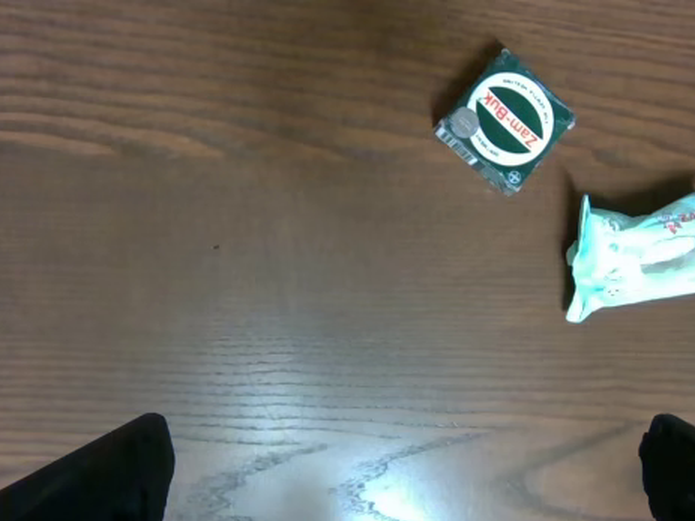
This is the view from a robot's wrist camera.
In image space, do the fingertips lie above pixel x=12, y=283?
No.

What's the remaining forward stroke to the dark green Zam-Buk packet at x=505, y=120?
9.3 in more.

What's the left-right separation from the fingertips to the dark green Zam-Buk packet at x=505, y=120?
Looks like 2.5 in right.

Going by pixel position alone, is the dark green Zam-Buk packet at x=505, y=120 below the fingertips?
No.

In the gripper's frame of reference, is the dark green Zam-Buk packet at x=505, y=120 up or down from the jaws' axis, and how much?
You'd move 0.9 in up.

